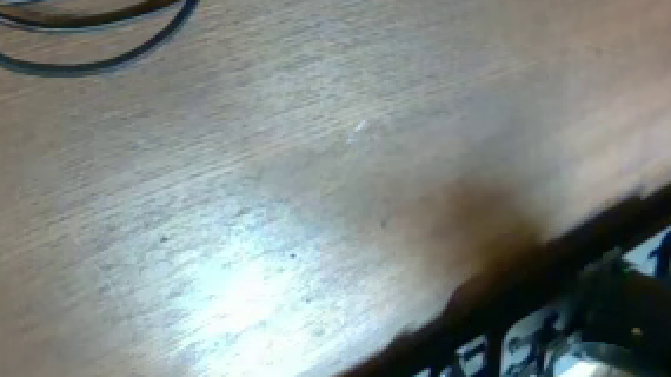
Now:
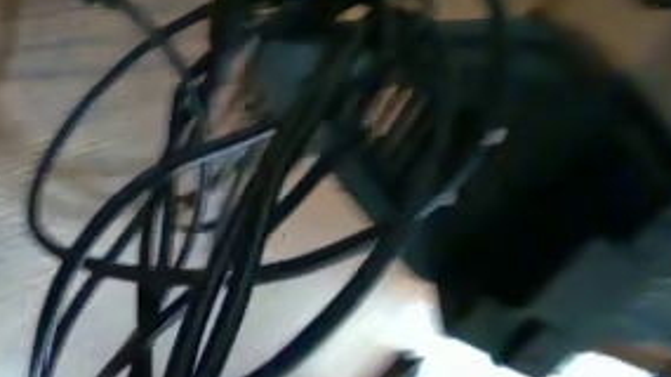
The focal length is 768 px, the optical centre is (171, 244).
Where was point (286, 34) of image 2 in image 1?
out of view
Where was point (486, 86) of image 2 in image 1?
out of view
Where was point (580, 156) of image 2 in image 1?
out of view
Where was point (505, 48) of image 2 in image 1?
out of view
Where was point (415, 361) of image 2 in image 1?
out of view
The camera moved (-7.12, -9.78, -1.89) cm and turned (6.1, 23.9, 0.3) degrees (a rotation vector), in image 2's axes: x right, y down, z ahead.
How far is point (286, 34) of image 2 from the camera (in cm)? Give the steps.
In image 1: out of view, so can't triangulate
Depth by eye ≈ 20.4 cm
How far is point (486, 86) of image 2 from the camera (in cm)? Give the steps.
In image 1: out of view, so can't triangulate
Depth by eye ≈ 18.8 cm
